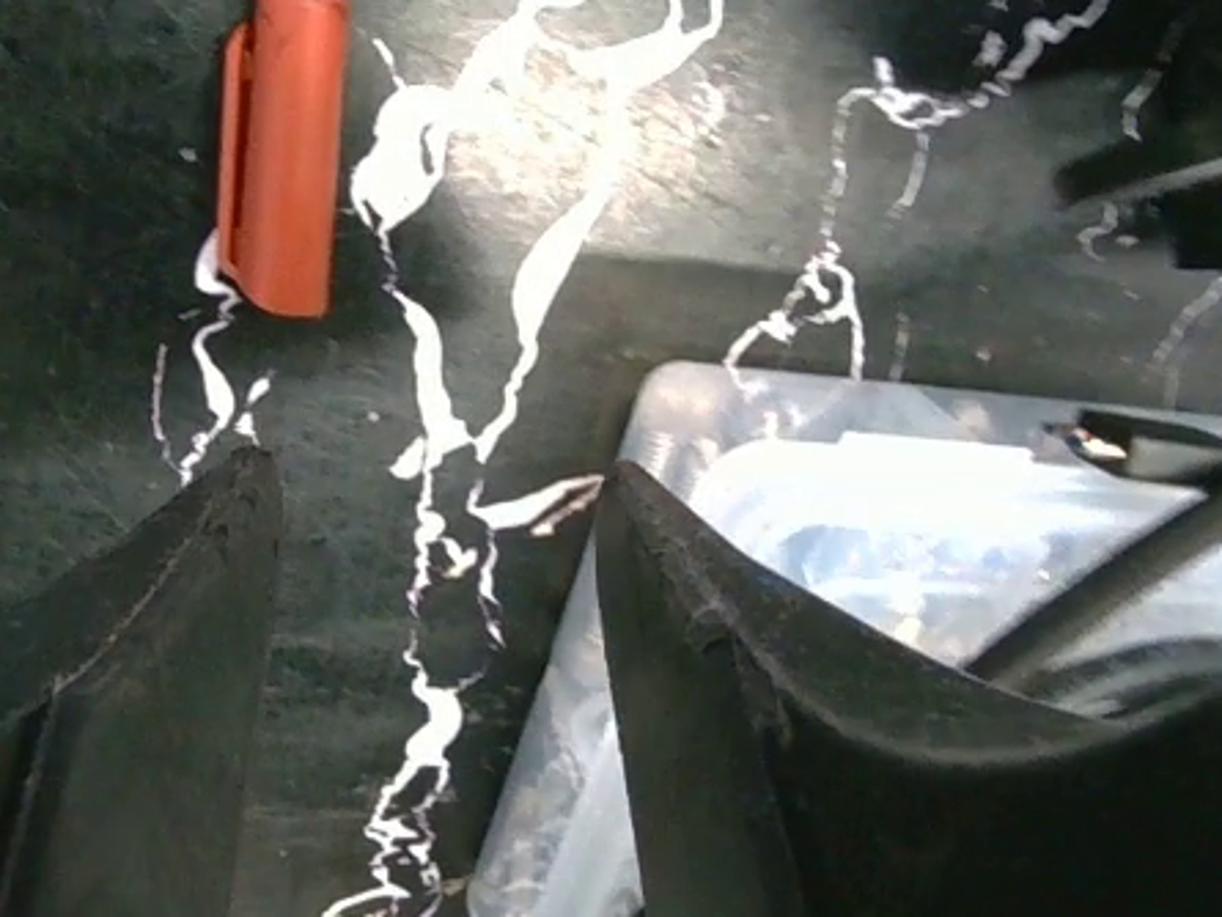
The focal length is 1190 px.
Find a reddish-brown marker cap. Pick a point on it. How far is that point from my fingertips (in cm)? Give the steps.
Where the fingertips would meet: pixel (432, 480), depth ≈ 14.9 cm
Reddish-brown marker cap: pixel (289, 45), depth ≈ 14.1 cm
Ahead = object depth - fingertip depth = 14.1 - 14.9 = -0.8 cm
Right of the fingertips ≈ -1.7 cm
Down from the fingertips ≈ -5.2 cm
Distance = √(ahead² + right² + down²) = √((-0.8)² + (-1.7)² + (-5.2)²) = 5.5 cm
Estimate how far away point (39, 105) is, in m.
0.146
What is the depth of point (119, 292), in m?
0.160
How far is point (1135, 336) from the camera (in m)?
0.208
